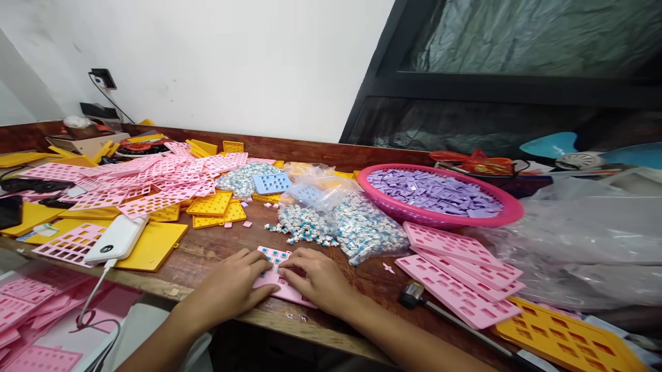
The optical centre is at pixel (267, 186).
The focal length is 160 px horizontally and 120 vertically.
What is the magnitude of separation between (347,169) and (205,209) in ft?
2.051

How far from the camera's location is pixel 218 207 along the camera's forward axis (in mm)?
486

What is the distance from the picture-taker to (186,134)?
79.0 cm

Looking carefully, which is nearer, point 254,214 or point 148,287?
point 148,287

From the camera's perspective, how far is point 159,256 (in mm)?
341

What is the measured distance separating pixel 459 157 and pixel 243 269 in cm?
78.6

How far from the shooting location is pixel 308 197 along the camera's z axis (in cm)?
52.8

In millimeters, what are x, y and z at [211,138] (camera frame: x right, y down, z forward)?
(-271, -310, 795)

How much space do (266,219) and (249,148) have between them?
19.18 inches

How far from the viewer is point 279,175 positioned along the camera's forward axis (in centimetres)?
58.4

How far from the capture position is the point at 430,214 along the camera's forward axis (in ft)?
1.228

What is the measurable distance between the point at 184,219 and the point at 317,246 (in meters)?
0.369

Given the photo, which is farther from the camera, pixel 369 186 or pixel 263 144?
pixel 263 144

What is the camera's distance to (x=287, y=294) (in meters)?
0.285

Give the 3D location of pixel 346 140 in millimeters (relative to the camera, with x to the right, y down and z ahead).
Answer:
(326, -253, 680)

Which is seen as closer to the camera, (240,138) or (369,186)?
(369,186)

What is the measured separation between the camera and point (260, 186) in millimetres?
546

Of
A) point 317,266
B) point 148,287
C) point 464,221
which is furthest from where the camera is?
point 464,221

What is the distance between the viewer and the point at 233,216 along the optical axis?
47.6 centimetres

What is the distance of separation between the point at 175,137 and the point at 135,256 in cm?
72.1

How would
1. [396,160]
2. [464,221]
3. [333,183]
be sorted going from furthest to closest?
[396,160], [333,183], [464,221]

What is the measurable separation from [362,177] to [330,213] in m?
0.189

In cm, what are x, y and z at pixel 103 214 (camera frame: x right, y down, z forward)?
(-43.4, 9.7, 43.2)
